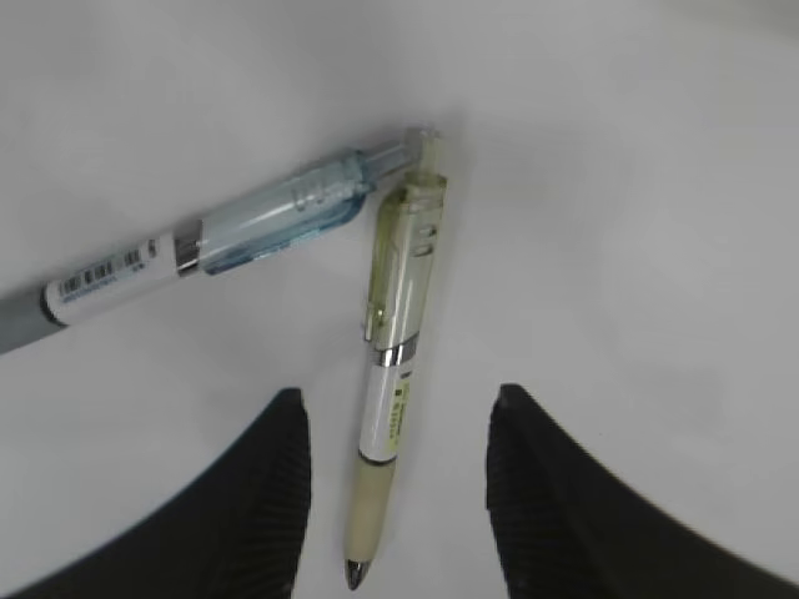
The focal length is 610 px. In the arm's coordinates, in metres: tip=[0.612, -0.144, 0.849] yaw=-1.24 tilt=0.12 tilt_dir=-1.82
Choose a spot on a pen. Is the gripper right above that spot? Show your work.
Pen: pixel (408, 217)
Where the gripper would land: (375, 287)
Error right in the picture ≈ 0.009 m
Error up in the picture ≈ 0.019 m
Picture right, in the arm's axes = (cos(yaw), sin(yaw)) = (cos(-1.24), sin(-1.24)) = (0.325, -0.946)
Picture up, in the arm's axes = (-sin(yaw), cos(yaw)) = (0.946, 0.325)
Move = error right * picture right + error up * picture up = 0.009 * (0.325, -0.946) + 0.019 * (0.946, 0.325) = (0.021, -0.002) m
Target = tip + move = (0.612, -0.144) + (0.021, -0.002) = (0.633, -0.146) m
Distance to move = sqrt(0.021^2 + (-0.002)^2) = 0.021 m
Lined up (within 0.02 m)? 0.021 >= 0.02, so no
